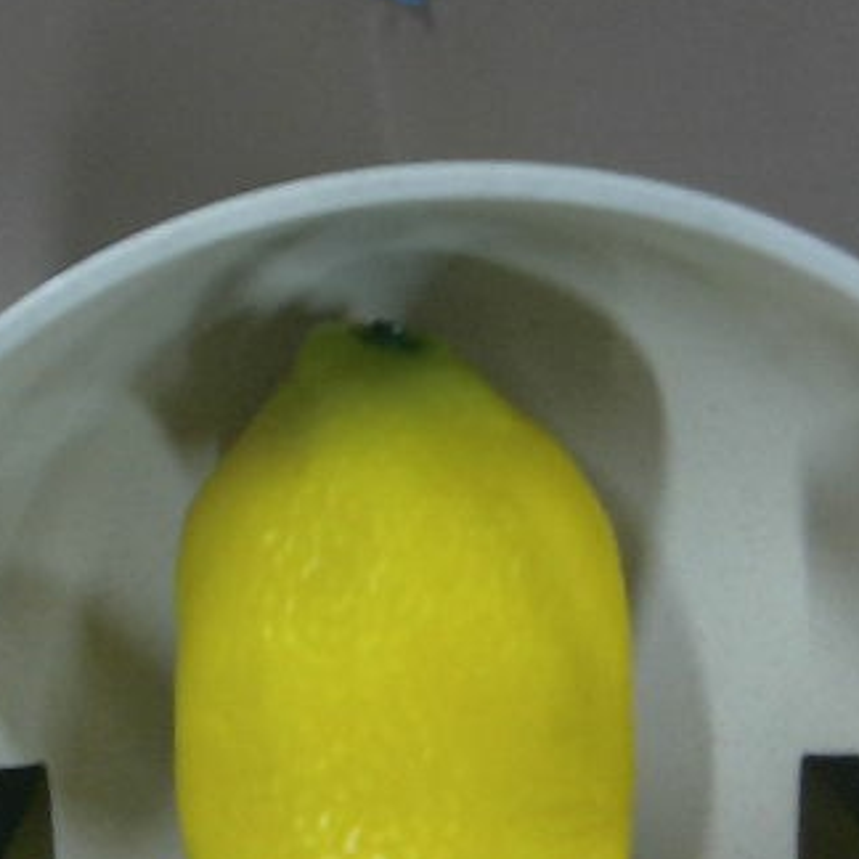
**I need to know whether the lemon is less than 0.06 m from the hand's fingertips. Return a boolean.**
True

